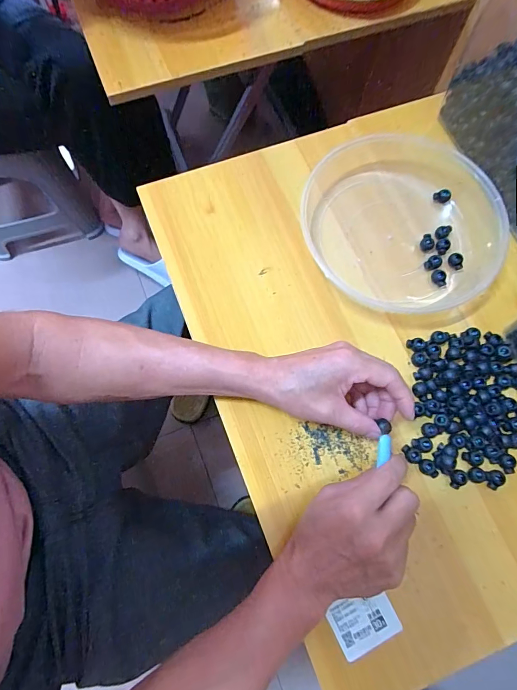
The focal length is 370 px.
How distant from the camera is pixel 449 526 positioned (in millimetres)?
359

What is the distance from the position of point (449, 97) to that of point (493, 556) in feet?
1.780

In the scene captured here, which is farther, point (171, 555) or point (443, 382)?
point (171, 555)

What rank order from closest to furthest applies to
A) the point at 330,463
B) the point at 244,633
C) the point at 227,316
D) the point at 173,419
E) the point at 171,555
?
1. the point at 244,633
2. the point at 330,463
3. the point at 227,316
4. the point at 171,555
5. the point at 173,419

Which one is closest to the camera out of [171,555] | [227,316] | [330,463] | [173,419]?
[330,463]

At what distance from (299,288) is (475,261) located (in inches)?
8.23

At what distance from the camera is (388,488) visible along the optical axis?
0.302 metres

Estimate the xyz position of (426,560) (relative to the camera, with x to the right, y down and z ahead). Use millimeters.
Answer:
(162, 208, 349)

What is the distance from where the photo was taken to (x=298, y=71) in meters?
0.821

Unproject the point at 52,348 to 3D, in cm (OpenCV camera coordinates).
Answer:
(-18.4, 0.3, 32.1)

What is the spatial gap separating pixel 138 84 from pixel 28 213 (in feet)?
1.763

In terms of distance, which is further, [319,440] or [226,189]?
[226,189]

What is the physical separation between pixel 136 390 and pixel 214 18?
58.0 centimetres

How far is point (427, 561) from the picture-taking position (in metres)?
0.348

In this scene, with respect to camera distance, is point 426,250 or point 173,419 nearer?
point 426,250

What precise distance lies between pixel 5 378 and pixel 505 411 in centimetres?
48.3

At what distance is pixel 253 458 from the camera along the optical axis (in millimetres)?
371

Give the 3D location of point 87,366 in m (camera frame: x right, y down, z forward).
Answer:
(-0.159, 0.021, 0.334)

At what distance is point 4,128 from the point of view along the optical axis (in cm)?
69.3

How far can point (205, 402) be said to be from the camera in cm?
84.6

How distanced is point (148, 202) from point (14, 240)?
70.7 cm

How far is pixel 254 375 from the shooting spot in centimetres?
34.3

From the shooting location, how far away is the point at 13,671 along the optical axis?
33.6 cm
